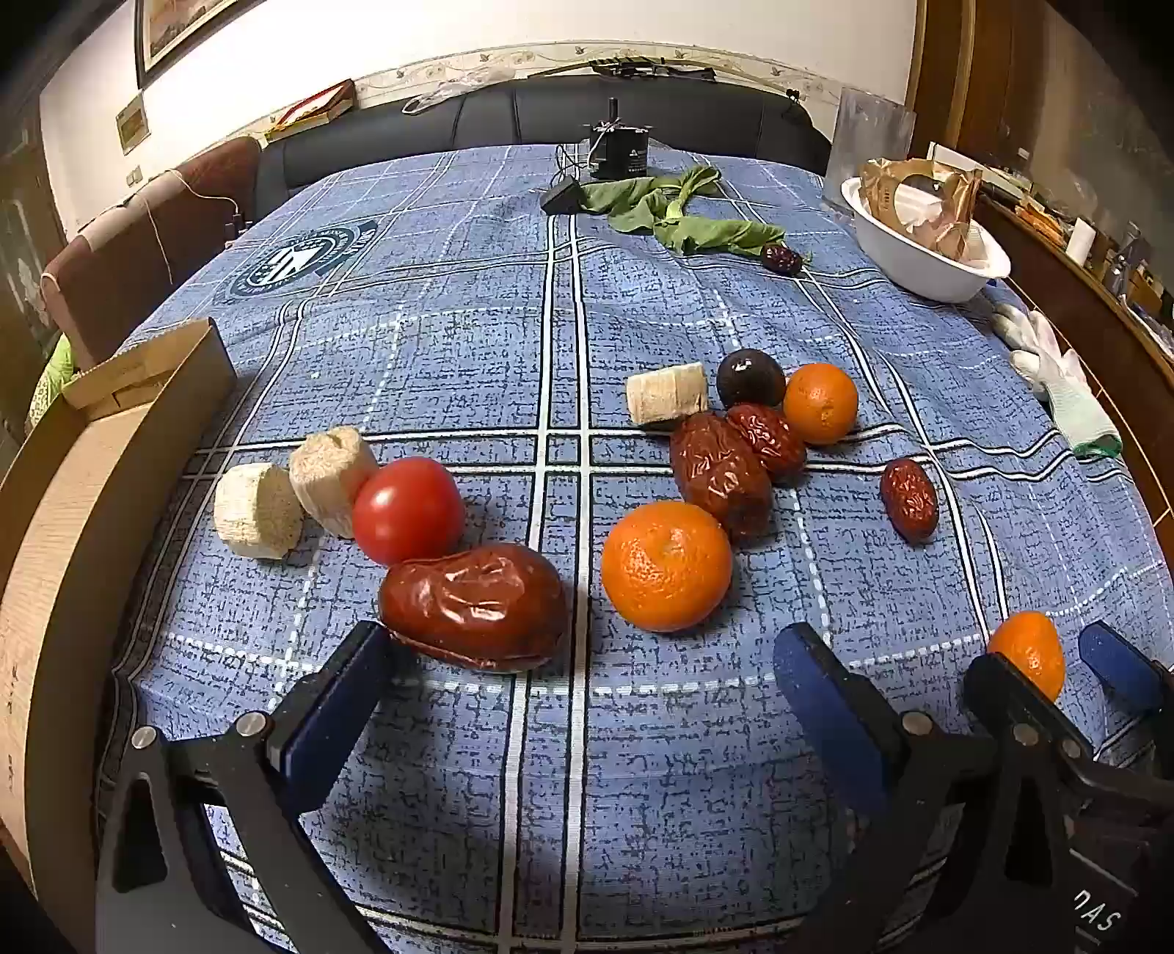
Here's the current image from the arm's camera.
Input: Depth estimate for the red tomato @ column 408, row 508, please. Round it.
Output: 4 inches
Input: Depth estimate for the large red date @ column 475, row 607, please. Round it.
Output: 4 inches
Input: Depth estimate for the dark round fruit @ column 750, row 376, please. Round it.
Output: 6 inches
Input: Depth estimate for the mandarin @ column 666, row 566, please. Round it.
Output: 4 inches
